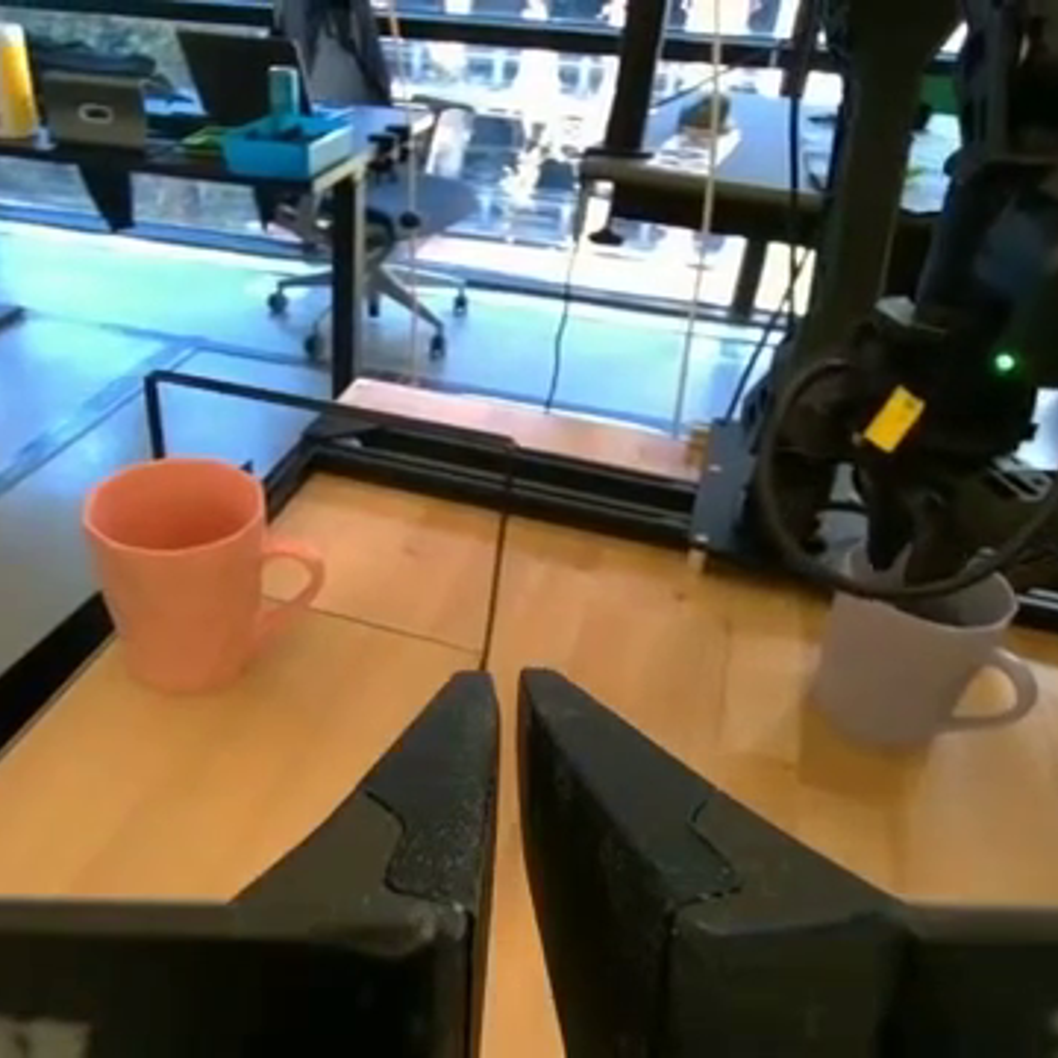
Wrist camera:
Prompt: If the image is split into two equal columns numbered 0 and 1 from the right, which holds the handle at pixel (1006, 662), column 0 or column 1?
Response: Column 0

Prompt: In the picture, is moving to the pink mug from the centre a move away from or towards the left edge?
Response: Towards

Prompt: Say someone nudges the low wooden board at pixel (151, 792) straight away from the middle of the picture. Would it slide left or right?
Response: Left

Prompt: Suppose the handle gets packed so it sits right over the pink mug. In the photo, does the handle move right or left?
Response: Left

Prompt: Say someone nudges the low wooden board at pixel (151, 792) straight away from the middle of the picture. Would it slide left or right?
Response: Left

